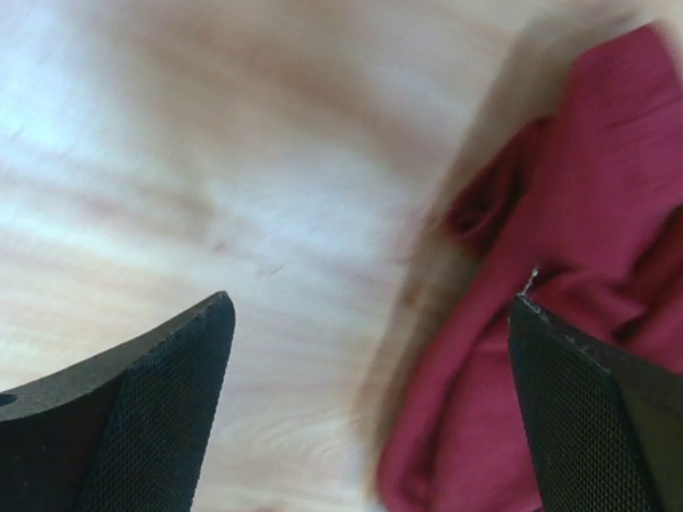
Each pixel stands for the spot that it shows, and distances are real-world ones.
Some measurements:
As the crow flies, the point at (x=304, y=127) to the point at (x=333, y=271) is 5.6 cm.
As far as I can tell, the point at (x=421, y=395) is 20.2 cm from the camera.
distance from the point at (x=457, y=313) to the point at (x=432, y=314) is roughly 3.1 cm
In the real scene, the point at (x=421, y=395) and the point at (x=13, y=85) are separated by 16.5 cm, point to point.
